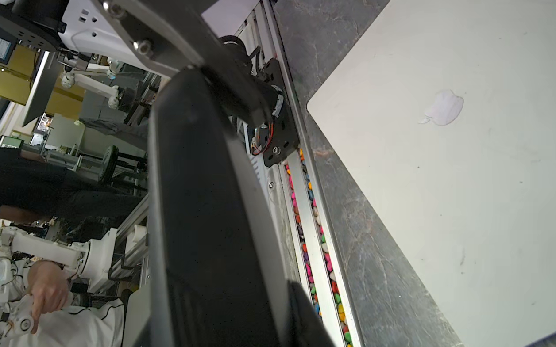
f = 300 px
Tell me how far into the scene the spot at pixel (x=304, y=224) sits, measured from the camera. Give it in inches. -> The camera is 15.6 in from the spot at pixel (x=304, y=224).
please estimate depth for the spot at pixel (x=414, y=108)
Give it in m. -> It's about 0.324 m away.
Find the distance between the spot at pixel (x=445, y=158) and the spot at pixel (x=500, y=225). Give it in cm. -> Roughly 6.4 cm.
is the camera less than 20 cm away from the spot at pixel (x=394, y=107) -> no
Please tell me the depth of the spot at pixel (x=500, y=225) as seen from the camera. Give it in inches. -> Its depth is about 9.9 in.
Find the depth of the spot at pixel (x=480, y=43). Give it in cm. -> Its depth is about 29.0 cm.
